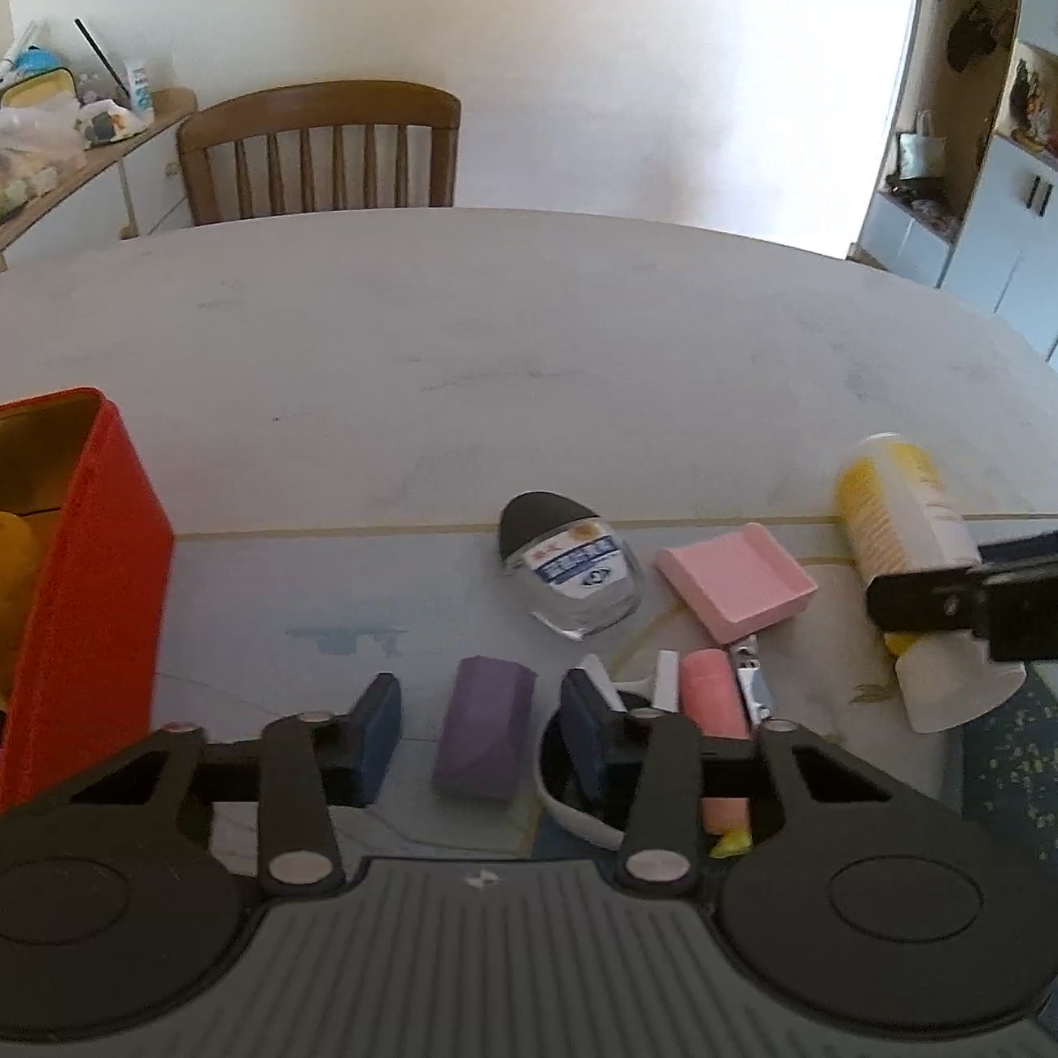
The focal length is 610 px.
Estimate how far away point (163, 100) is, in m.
0.688
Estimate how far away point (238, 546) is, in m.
0.202
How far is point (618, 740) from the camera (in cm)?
9.6
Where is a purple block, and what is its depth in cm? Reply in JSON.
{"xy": [488, 718], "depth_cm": 15.3}
